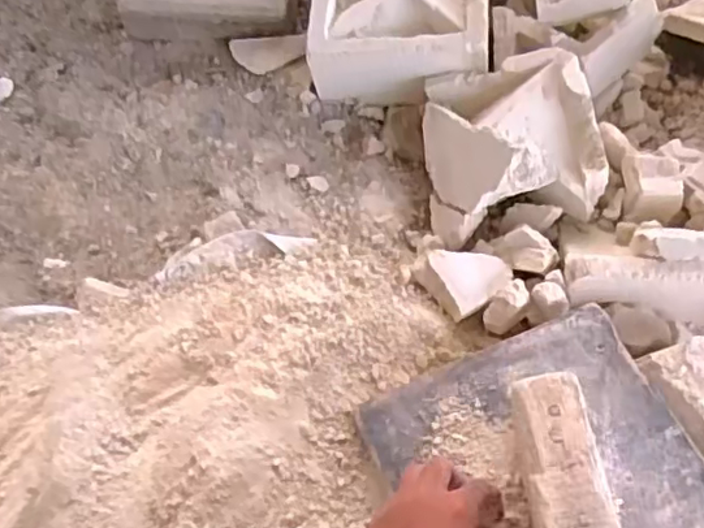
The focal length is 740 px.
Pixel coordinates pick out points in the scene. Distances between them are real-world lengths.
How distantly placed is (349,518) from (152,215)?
15.75 inches

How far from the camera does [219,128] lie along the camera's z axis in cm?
86.5

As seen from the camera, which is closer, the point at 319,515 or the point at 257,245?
the point at 319,515

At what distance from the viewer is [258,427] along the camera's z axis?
615mm

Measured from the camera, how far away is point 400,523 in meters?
0.512

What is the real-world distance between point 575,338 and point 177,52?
0.595 m

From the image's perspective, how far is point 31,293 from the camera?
780 mm

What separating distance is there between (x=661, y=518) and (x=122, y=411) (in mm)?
449

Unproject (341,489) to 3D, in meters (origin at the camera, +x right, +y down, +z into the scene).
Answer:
(-0.008, 0.187, 0.611)

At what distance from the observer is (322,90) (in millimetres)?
847

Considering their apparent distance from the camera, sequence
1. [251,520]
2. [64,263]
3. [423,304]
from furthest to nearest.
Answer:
[64,263] > [423,304] > [251,520]

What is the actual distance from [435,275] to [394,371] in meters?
0.102

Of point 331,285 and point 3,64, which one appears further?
point 3,64

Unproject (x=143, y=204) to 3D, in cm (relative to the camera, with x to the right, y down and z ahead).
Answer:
(-23.0, -6.5, 82.3)

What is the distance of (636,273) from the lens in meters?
0.673

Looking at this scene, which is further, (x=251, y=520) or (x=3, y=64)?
(x=3, y=64)

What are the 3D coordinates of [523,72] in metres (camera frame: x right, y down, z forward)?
(0.181, -0.202, 0.770)

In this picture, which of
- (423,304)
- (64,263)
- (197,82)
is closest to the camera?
(423,304)

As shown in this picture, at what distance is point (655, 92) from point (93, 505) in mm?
754

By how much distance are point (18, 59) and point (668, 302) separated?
0.808 m

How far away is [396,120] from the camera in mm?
860

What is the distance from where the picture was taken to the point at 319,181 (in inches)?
32.24

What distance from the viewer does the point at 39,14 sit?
974 millimetres
